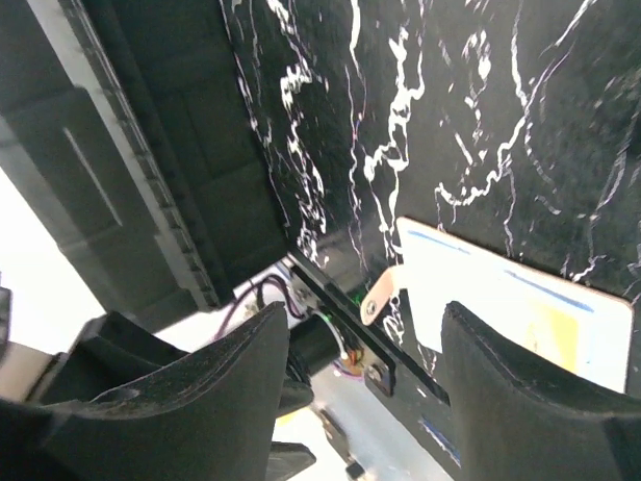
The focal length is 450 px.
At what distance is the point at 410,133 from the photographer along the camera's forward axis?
0.849 feet

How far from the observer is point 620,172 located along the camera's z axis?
0.525 feet

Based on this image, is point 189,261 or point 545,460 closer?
point 545,460

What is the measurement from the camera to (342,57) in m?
0.28

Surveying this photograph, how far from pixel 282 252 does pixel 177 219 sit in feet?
0.51

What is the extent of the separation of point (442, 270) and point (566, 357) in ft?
0.30

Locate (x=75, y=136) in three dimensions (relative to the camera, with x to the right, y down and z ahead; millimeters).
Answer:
(-192, -82, 378)

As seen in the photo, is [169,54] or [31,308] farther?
[31,308]

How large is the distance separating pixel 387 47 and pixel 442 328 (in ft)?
0.54

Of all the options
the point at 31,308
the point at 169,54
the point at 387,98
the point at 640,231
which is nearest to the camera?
the point at 640,231

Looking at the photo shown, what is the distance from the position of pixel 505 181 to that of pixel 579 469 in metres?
0.18

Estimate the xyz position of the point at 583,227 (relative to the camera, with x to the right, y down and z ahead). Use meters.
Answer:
(0.115, -0.006, 0.186)

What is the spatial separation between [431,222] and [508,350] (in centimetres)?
19.5

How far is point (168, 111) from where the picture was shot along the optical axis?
0.41 meters

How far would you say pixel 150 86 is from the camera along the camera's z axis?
388 millimetres

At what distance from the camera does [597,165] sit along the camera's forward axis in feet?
0.55

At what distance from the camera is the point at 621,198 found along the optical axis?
164mm

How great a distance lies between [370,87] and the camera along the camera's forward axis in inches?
10.62

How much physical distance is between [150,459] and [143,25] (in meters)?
0.38

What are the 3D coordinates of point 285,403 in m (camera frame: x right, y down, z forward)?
(-0.019, 0.090, 0.251)

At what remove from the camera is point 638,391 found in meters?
0.20

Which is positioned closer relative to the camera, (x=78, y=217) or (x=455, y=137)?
(x=455, y=137)

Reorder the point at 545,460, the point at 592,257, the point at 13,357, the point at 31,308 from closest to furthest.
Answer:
the point at 545,460, the point at 592,257, the point at 13,357, the point at 31,308
